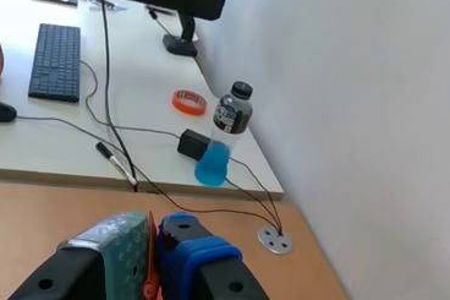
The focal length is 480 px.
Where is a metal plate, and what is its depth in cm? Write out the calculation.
Pixel: (276, 243)
Edge pixels: (258, 233), (293, 249)
Size in pixels = √((293 − 258)² + (249 − 233)²) = 38 px
Real size ≈ 7.4 cm
Depth = focal length × real size ÷ size in pixels = 480 × 7.4 ÷ 38 = 93.5 cm
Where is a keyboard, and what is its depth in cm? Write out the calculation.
Pixel: (56, 55)
Edge pixels: (34, 60), (79, 65)
Size in pixels = √((79 − 34)² + (65 − 60)²) = 45 px
Real size ≈ 10.7 cm
Depth = focal length × real size ÷ size in pixels = 480 × 10.7 ÷ 45 = 114.1 cm
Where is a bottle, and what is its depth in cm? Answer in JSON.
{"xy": [234, 110], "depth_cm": 89.6}
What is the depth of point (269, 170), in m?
1.119
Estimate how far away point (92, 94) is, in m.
1.142
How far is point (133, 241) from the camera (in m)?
0.118
